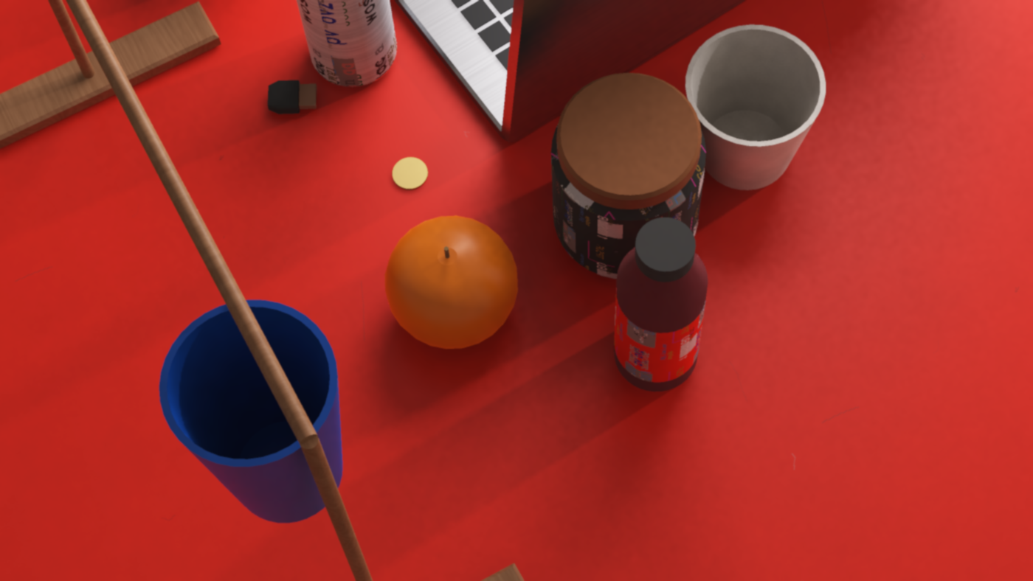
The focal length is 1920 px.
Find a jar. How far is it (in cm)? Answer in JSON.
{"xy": [623, 167], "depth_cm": 102.4}
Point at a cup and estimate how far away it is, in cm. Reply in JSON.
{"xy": [753, 102], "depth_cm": 114.1}
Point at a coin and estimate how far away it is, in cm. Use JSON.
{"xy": [409, 173], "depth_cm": 114.1}
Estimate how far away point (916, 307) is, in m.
1.097
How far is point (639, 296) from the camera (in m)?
0.983
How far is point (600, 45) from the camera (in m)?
1.089
